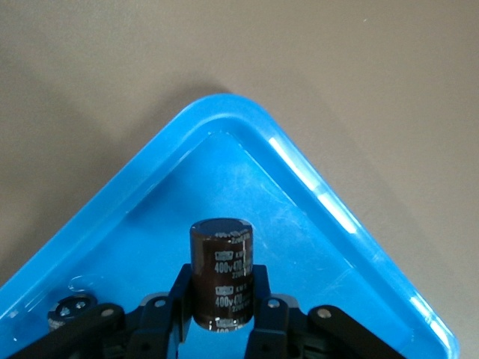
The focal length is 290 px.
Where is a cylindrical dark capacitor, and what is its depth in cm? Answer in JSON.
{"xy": [221, 241], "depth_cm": 12.2}
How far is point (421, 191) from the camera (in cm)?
24.3
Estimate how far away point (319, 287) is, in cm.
24.3
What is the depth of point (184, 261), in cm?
21.4
